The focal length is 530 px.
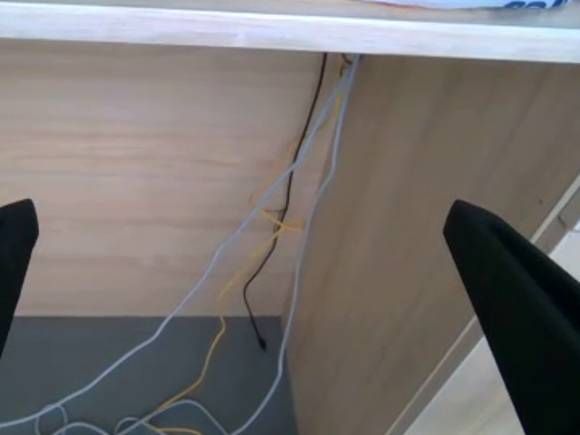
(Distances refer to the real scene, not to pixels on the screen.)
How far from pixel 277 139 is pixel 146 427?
2.011ft

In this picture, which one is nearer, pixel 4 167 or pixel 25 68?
pixel 25 68

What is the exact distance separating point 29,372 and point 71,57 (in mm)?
660

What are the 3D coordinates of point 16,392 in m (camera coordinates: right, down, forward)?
(-0.551, 0.355, 0.991)

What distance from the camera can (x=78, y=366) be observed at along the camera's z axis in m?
1.053

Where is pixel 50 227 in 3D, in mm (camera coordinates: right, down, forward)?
(-453, 20, 953)

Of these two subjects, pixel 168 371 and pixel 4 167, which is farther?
pixel 168 371

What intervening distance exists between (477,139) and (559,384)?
45.5 centimetres

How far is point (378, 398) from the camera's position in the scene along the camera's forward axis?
27.92 inches

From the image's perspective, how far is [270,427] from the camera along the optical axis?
1.069 m

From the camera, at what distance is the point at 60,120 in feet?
2.622

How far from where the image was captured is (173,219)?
979mm

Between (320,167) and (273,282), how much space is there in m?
0.307

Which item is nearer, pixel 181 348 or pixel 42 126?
pixel 42 126

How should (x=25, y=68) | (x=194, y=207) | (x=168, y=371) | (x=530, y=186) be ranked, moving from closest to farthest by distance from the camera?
1. (x=530, y=186)
2. (x=25, y=68)
3. (x=194, y=207)
4. (x=168, y=371)

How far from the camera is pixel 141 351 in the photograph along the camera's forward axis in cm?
110.1

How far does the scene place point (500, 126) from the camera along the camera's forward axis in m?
0.495

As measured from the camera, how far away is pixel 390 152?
69.0 centimetres

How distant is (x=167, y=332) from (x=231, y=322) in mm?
147

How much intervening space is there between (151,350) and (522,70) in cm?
89.9

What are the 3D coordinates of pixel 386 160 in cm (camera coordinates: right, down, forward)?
(11.7, -6.8, 70.0)

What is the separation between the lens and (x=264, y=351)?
3.813 ft

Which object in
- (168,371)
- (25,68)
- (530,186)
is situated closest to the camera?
(530,186)
